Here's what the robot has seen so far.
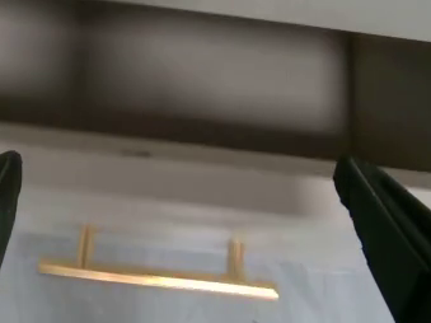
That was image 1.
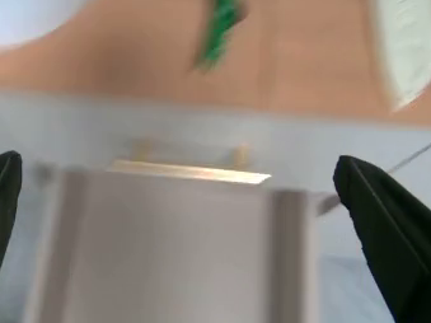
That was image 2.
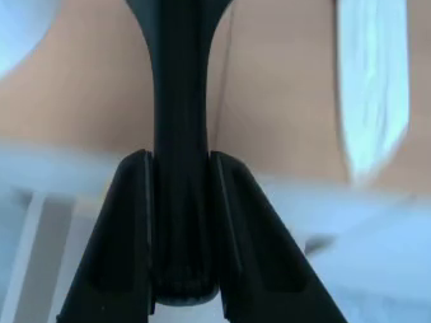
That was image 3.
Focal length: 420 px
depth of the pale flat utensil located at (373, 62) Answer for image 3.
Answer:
Its depth is about 305 mm.
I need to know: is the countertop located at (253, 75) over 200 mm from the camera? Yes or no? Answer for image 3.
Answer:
Yes.
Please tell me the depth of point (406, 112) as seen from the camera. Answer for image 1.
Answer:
Depth: 310 mm.
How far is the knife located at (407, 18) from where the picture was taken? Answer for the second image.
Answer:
334 mm or so.
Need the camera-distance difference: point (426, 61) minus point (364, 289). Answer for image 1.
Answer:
-436 mm.
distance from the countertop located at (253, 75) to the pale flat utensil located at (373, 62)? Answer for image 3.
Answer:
Around 80 mm.
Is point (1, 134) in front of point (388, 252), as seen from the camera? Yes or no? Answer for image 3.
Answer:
Yes.
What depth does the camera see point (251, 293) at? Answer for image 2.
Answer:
645 mm.
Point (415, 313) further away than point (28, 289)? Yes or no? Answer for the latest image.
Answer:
Yes.
